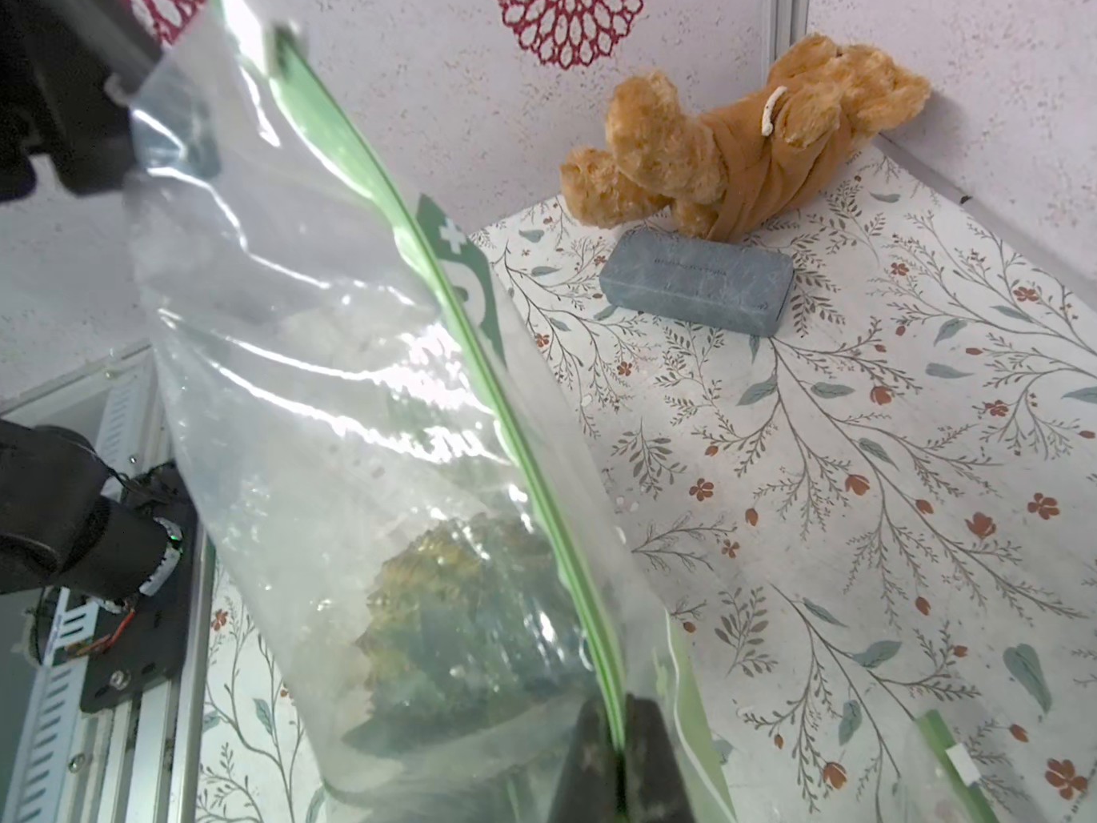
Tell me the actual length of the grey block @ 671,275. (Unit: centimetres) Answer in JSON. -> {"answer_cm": 16.1}
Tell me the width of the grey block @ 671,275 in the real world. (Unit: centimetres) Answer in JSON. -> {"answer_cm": 7.1}
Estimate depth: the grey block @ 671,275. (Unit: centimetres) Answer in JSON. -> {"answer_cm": 46.9}
